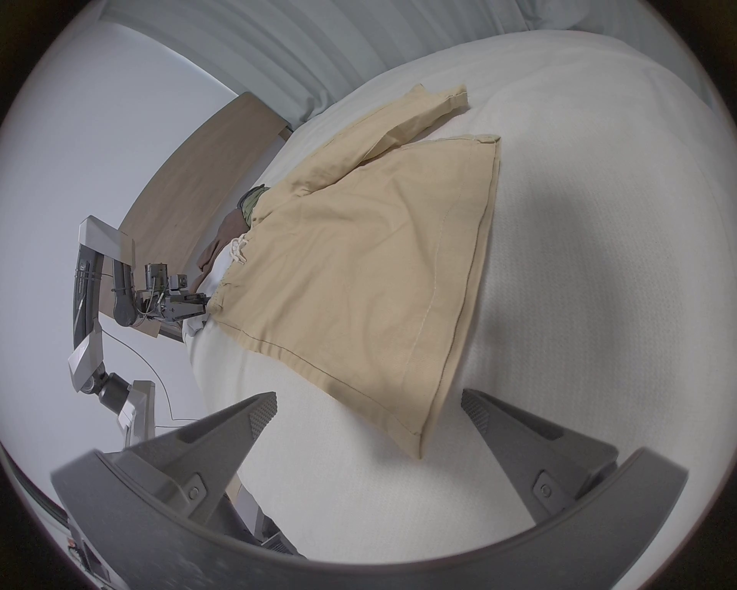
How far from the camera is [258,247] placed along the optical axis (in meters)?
0.291

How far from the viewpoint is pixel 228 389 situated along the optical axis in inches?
9.06

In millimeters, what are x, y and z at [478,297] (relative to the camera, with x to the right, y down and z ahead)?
(60, 1, 99)

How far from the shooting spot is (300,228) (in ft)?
0.747

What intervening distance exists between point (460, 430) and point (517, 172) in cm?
16.3

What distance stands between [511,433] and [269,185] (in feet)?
2.630

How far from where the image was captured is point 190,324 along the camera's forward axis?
0.417 m

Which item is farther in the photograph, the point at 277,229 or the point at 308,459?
the point at 277,229

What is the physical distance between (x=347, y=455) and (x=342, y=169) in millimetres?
289

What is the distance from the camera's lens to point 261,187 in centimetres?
54.7

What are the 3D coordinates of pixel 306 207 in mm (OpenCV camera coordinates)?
(-71, -104, 217)

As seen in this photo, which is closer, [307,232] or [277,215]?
[307,232]

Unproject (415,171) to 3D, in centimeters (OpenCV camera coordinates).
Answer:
(4.0, -10.4, 14.9)

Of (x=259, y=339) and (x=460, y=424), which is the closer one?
(x=460, y=424)

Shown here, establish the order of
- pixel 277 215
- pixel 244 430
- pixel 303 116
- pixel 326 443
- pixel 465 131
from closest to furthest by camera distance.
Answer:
pixel 244 430 < pixel 326 443 < pixel 465 131 < pixel 277 215 < pixel 303 116

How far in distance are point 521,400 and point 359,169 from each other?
0.254 meters

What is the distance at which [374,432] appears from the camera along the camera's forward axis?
0.104m

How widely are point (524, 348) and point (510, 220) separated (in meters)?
0.075

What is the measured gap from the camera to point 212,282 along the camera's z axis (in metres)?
0.421

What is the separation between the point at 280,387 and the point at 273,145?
145.3cm

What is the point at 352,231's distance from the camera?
0.168 metres

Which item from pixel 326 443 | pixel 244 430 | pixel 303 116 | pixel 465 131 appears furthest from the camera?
pixel 303 116

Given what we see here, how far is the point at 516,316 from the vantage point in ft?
0.275
